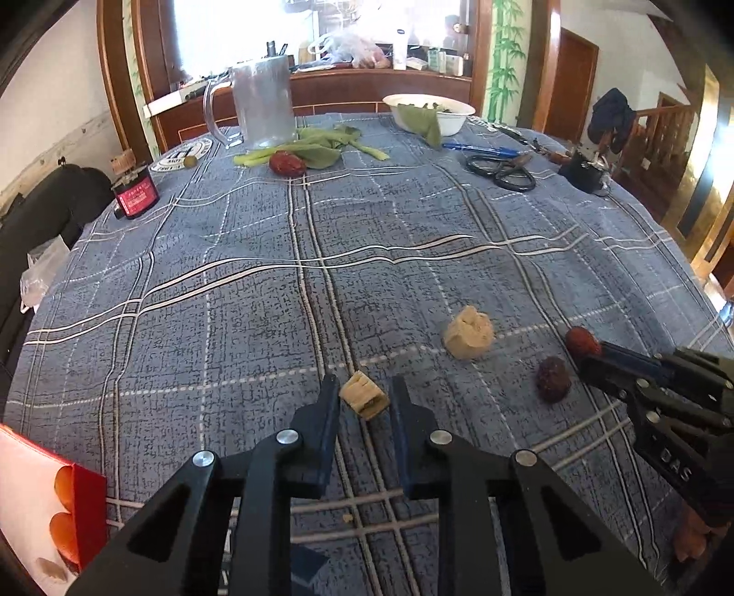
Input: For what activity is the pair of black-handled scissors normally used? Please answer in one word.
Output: Cutting
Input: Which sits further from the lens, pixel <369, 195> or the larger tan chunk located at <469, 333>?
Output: pixel <369, 195>
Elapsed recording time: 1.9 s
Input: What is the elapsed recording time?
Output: The elapsed recording time is 1.9 s.
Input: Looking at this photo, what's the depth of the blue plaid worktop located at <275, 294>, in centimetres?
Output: approximately 17.4 centimeters
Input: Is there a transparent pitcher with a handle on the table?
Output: Yes, there is.
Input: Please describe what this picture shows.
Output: A black gripper is positioned at a small tan chunk on a table covered with a blue patterned cloth, with a second gripper at the right and various household items towards the back.
